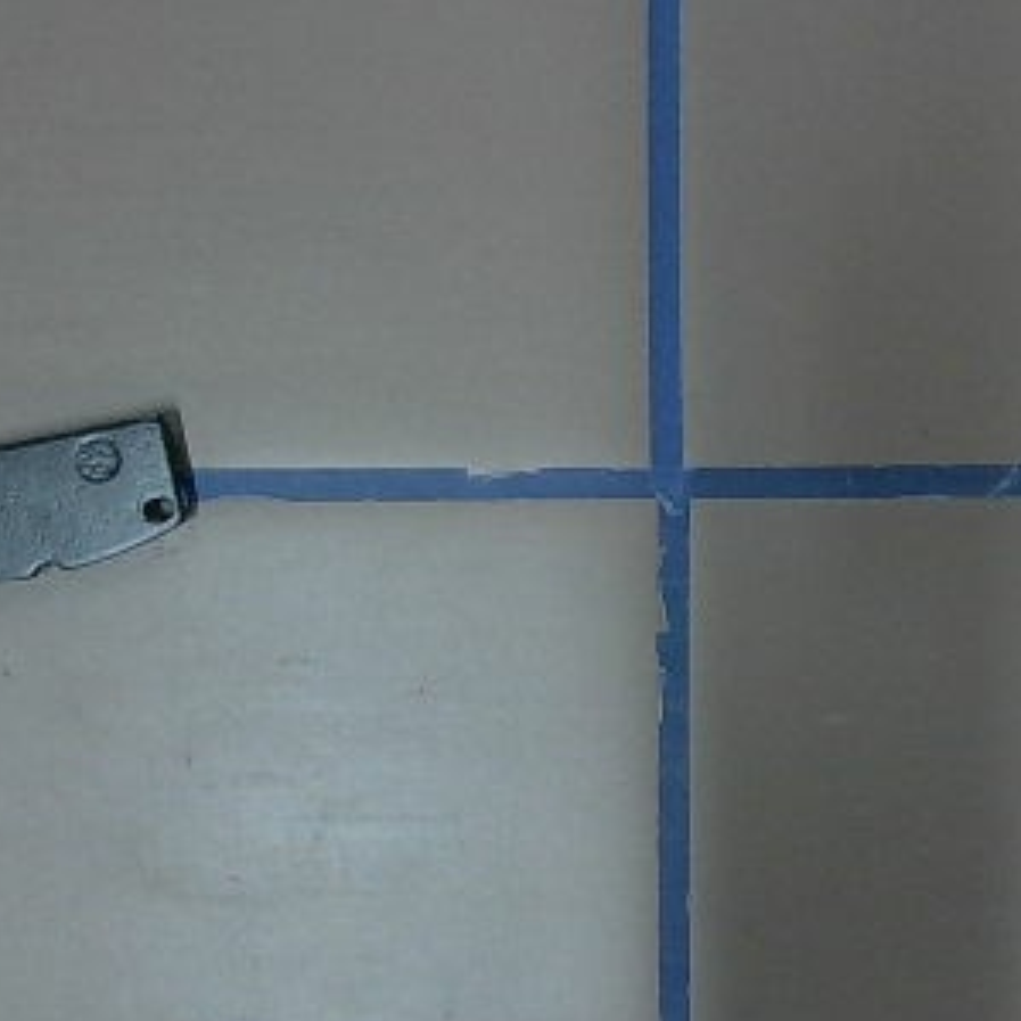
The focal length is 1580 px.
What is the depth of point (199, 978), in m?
0.500
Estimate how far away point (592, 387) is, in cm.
49.1
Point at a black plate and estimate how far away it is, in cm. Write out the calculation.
Position in the image: (39, 503)
Edges: (27, 440), (54, 567)
Size in pixels = sqrt((54 - 27)^2 + (567 - 440)^2) = 130 px
Actual size: about 4.0 cm
Distance from the camera = focal length * actual size / size in pixels = 1580 * 4.0 / 130 = 48.6 cm
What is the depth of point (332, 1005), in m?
0.500
